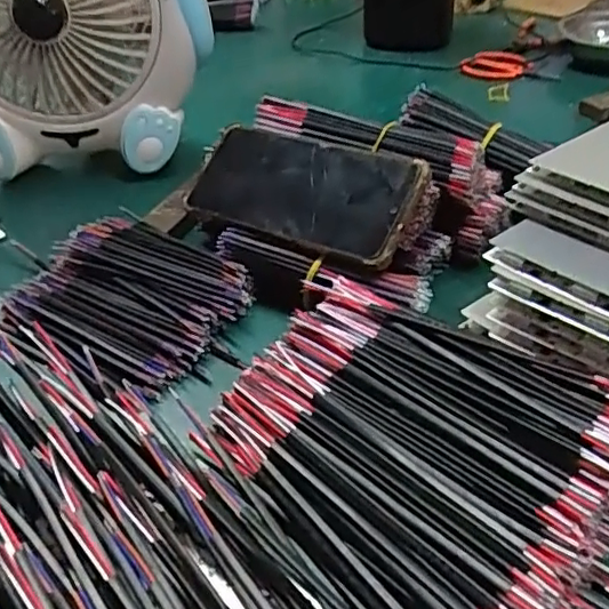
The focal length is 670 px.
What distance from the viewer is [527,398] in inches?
12.30

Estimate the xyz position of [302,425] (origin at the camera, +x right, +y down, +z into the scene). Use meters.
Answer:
(-0.001, 0.059, 0.330)

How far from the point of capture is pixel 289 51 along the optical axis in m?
0.891

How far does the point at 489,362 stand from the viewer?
1.093 ft

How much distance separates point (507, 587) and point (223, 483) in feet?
0.433

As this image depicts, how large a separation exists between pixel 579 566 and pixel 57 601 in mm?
211

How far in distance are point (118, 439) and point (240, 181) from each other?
21.3cm

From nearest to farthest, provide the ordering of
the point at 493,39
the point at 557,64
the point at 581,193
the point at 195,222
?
the point at 581,193
the point at 195,222
the point at 557,64
the point at 493,39

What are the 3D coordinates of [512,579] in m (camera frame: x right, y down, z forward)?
(0.082, 0.108, 0.267)

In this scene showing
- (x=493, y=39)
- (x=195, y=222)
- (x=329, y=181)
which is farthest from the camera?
(x=493, y=39)

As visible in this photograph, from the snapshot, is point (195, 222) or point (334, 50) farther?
point (334, 50)

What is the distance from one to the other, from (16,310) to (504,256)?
310mm

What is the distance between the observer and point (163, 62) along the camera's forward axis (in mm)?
544

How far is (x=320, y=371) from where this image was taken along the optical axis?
35.0cm

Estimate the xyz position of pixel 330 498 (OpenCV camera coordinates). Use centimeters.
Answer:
(1.2, 8.8, 30.6)

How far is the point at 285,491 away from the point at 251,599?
50 mm

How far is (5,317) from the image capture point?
443 millimetres

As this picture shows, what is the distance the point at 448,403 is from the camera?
32.2cm

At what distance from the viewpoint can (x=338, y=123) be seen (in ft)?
1.636

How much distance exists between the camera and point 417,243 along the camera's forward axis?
0.435 meters

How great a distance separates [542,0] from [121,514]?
0.989 metres
